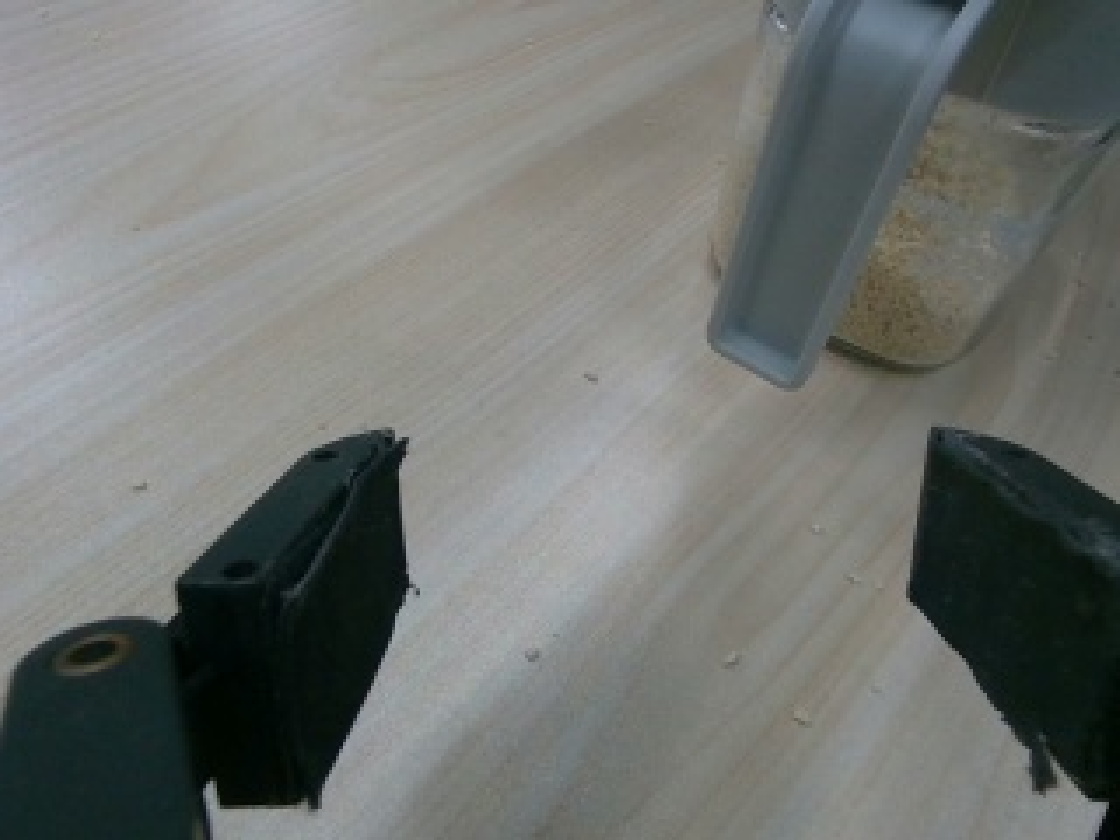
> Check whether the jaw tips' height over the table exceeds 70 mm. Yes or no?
no
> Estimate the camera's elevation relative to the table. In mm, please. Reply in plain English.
The camera is 136 mm above the table.
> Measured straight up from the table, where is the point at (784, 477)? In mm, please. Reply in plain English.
Measured up from the table, the point at (784, 477) is at 0 mm.
